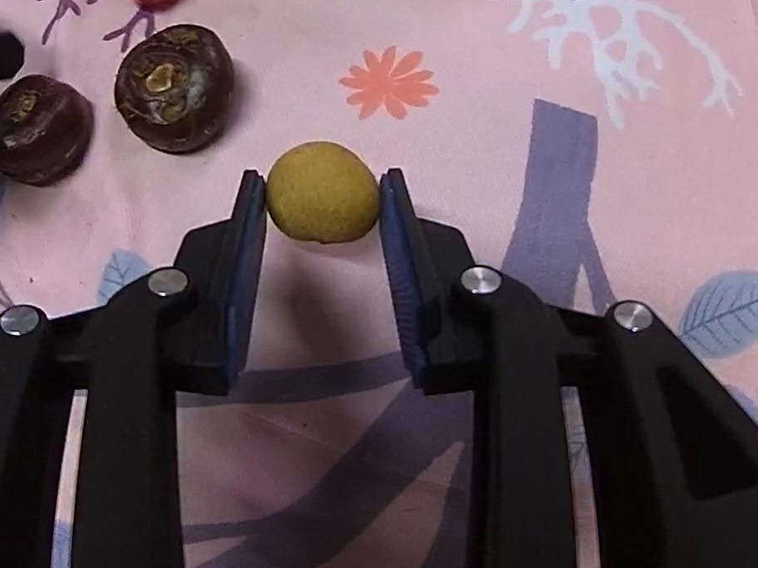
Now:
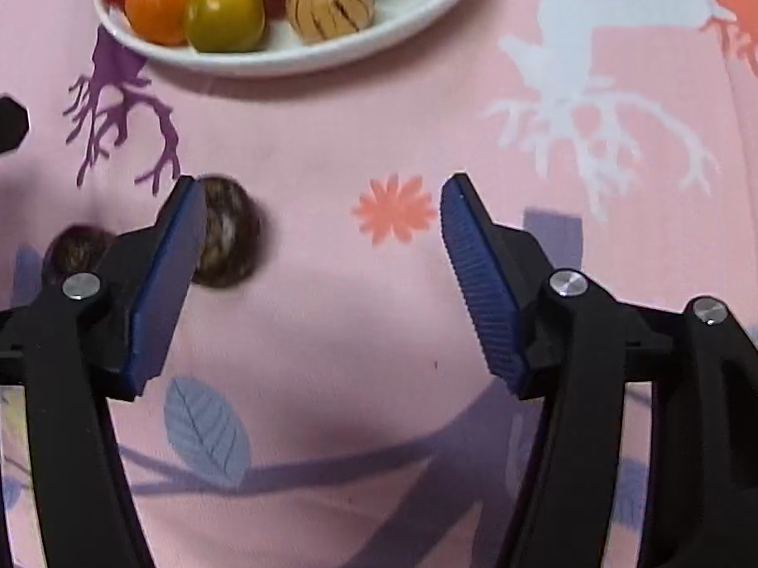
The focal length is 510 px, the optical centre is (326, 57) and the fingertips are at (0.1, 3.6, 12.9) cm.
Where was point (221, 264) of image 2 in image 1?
[183, 121]
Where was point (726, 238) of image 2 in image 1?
[748, 164]
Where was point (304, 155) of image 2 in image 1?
[293, 17]
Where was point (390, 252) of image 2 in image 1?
[380, 127]
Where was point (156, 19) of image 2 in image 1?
out of view
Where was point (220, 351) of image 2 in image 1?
[172, 225]
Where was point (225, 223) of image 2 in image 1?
[194, 75]
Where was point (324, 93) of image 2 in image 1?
out of view
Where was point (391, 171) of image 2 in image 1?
[389, 43]
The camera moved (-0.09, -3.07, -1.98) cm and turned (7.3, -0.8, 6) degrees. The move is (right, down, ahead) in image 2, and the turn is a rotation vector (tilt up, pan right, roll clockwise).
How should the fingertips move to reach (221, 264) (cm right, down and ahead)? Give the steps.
In image 1: (183, 121)
Lens distortion: too large to triangulate
Depth ≈ 16.9 cm
Right of the camera ≈ -3.8 cm
Down from the camera ≈ 7.4 cm
From the fingertips = (right, down, depth) − fingertips = (-3.8, 7.4, 16.9) − (0.1, 3.6, 12.9) = (-3.9, 3.8, 4.0) cm
Between the fingers? no
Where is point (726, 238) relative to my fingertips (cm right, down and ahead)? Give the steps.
In image 1: (748, 164)
Lens distortion: significant, but it mostly cancels in the depth
Corrected for the turn = (748, 164) rotated by (-7.3, 0.8, -6) degrees = (786, 188)
Parallax in x = 786 − 726 = 60 px
Pixels from centre = 786 − 326 = 460 px
Depth = (focal length × move right − pixels from centre × move ahead) / parallax = (510 × (-0.09) − 460 × (-1.98)) / 60 = (-45.9 − (-910.8)) / 60 = 864.9 / 60 = 14.4 cm
Right of the camera ≈ 15.6 cm
Down from the camera ≈ 7.1 cm
From the fingertips = (right, down, depth) − fingertips = (15.6, 7.1, 14.4) − (0.1, 3.6, 12.9) = (15.5, 3.5, 1.5) cm
Between the fingers? no
